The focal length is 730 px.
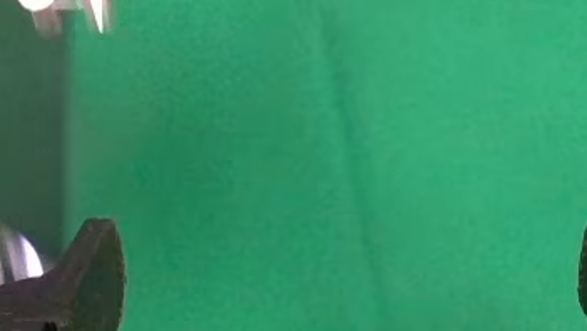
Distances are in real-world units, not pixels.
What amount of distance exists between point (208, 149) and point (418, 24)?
5.89 inches

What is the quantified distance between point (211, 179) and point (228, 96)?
0.054 meters

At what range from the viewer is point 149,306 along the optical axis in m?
0.410

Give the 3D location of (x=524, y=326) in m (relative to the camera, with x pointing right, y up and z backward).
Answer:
(0.121, -0.085, -0.377)

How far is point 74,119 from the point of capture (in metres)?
0.459

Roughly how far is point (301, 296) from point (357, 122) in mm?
108

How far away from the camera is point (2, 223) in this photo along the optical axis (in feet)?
1.450

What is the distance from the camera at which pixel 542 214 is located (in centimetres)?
39.7

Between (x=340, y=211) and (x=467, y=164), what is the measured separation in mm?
77

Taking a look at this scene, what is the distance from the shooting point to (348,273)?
40.1 centimetres

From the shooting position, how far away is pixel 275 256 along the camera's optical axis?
1.347ft

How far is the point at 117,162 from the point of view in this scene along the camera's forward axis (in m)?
0.444

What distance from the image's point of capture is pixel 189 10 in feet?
1.552

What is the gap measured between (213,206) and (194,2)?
13.9cm

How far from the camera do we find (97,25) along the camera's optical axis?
0.480 meters

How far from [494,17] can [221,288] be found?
0.230 m

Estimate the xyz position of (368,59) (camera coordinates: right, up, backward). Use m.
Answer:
(0.046, 0.064, -0.445)

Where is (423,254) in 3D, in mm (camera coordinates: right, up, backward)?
(72, -49, -398)
